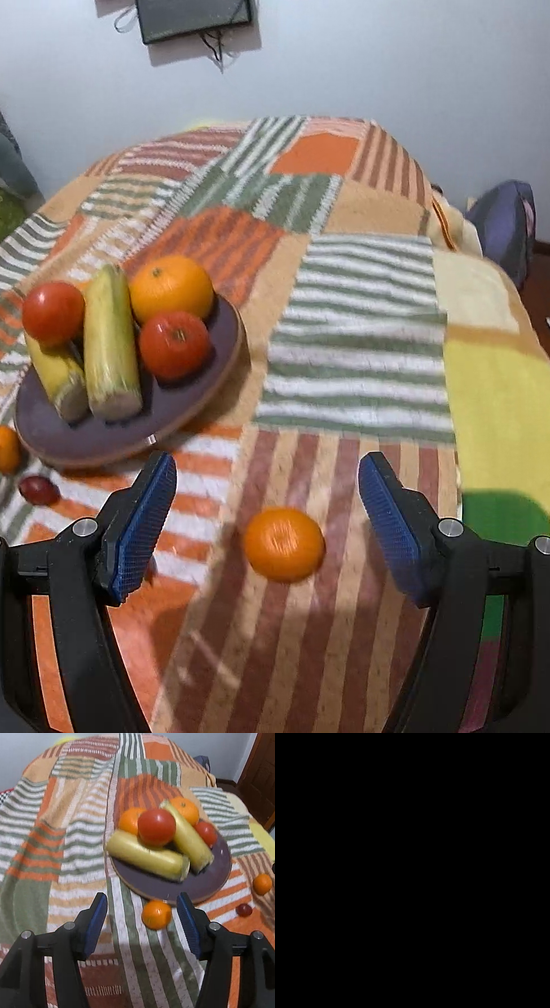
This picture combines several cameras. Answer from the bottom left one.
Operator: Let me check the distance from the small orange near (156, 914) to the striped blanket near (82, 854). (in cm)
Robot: Looks like 14.3 centimeters.
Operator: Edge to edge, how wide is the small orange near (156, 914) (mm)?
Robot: It measures about 34 millimeters.
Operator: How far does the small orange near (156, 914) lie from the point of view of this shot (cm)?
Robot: Roughly 15.8 centimeters from the viewpoint.
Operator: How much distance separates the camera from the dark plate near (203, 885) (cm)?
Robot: Depth: 20.3 centimeters.
